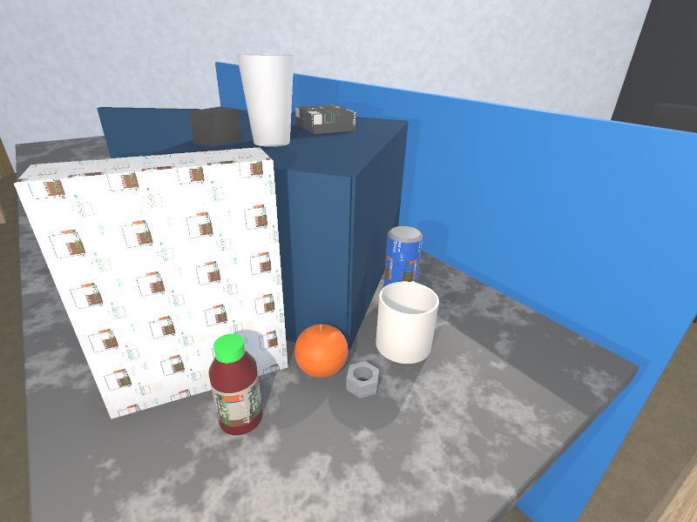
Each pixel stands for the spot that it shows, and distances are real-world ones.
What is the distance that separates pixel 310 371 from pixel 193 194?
25.0 cm

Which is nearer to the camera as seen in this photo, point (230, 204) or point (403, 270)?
point (230, 204)

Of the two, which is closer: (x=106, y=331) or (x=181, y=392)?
(x=106, y=331)

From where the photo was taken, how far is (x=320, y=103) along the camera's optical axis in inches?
49.39

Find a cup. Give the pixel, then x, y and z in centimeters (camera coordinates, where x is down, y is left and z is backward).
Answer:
[267, 96], at (-21.2, 10.3, -50.0)

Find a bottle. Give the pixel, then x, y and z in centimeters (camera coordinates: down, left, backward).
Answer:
(235,386), at (12.9, 11.5, -39.8)

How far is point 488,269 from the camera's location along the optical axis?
903 mm

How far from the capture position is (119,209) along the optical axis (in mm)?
350

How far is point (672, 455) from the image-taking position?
118.8 cm

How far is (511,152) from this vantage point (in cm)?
77.7

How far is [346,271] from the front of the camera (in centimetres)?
48.4

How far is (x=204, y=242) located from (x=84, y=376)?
0.278m

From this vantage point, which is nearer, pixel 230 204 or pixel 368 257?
pixel 230 204

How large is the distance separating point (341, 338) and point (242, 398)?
14.1cm

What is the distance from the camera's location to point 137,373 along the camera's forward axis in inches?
17.08

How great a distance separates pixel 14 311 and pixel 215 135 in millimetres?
1807

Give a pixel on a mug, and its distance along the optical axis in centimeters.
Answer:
(405, 329), 50.8 centimeters

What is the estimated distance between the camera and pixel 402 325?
1.660 ft

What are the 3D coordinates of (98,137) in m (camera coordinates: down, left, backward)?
(-0.523, 1.062, -1.653)

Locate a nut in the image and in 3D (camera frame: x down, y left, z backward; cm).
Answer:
(365, 373), at (14.7, -2.2, -50.8)

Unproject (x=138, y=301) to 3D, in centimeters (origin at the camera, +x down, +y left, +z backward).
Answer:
(4.1, 21.4, -39.6)
